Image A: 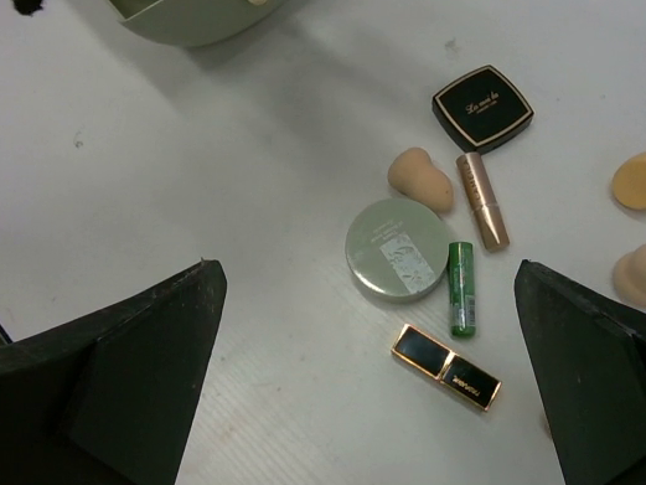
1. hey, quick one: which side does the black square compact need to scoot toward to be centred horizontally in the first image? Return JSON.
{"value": "left"}
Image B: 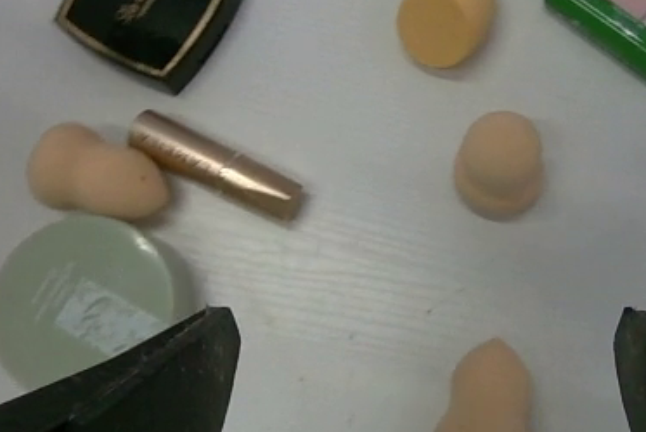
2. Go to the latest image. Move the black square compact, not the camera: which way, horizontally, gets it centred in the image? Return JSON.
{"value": "right"}
